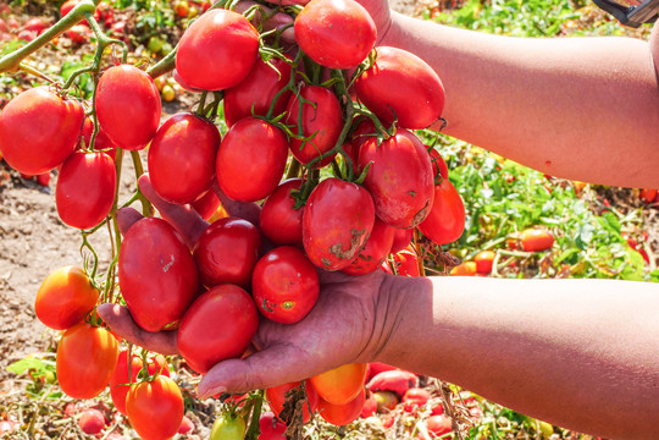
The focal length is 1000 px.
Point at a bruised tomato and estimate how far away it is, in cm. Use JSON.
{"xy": [217, 326], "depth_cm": 61.5}
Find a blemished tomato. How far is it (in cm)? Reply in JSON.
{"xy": [156, 274], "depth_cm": 63.3}
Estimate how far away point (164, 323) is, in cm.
64.0
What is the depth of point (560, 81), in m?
0.80
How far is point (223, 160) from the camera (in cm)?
62.2
